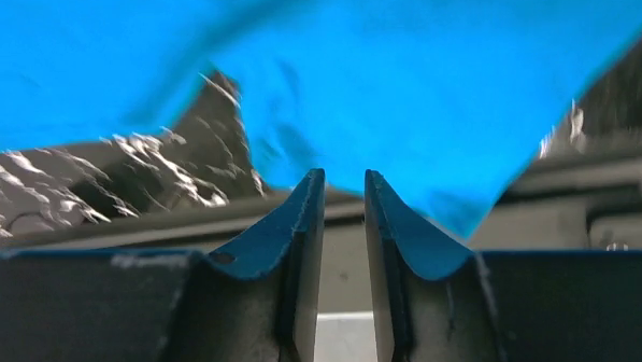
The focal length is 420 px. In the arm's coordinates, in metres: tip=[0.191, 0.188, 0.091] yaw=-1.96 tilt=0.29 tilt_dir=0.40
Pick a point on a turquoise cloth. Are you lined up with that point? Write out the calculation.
Turquoise cloth: at (407, 18)
Where the gripper would land: (378, 64)
Offset right in the image ≈ 0.012 m
Offset up in the image ≈ 0.026 m
Image right, in the arm's axes = (cos(yaw), sin(yaw)) = (cos(-1.96), sin(-1.96)) = (-0.379, -0.925)
Image up, in the arm's axes = (-sin(yaw), cos(yaw)) = (0.925, -0.379)
Move = offset right × image right + offset up × image up = 0.012 × (-0.379, -0.925) + 0.026 × (0.925, -0.379) = (0.020, -0.021) m
New position = tip + move = (0.191, 0.188) + (0.020, -0.021) = (0.211, 0.167) m
Length of the move = √(0.020² + (-0.021)²) = 0.029 m
Lined up (within 0.02 m)? 0.029 ≥ 0.02, so no
